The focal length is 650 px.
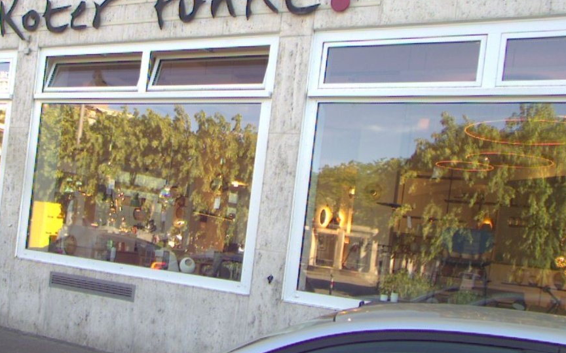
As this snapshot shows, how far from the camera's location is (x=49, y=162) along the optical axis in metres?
8.20

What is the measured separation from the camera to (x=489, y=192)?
52.7 feet

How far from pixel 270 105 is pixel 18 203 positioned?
3.50 m

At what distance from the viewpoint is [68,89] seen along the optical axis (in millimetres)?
7801

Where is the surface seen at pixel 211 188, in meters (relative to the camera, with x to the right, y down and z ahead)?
(-1.39, 0.22, 12.41)

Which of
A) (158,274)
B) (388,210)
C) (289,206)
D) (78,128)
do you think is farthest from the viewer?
(78,128)

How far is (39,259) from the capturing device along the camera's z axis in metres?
7.61

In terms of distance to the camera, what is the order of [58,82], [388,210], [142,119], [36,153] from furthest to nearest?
[142,119]
[388,210]
[58,82]
[36,153]

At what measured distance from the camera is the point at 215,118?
1247 centimetres

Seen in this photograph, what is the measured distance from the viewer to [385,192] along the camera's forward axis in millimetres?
11740

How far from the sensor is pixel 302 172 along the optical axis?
6.60 metres

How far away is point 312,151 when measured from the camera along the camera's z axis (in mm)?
6577

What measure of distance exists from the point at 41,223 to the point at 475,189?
1200cm

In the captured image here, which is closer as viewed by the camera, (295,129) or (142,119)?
(295,129)

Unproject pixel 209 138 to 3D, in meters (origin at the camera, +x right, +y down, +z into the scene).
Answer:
(-1.42, -0.69, 12.36)

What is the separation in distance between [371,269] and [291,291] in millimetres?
5404

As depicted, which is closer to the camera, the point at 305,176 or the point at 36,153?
the point at 305,176

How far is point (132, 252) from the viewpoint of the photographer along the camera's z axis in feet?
33.8

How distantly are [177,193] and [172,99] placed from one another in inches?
474

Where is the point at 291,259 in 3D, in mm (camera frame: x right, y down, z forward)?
(71, 798, 6493)

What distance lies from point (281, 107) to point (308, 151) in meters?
0.52

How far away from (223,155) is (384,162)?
3.09 metres

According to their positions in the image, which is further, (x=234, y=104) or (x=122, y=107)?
(x=122, y=107)
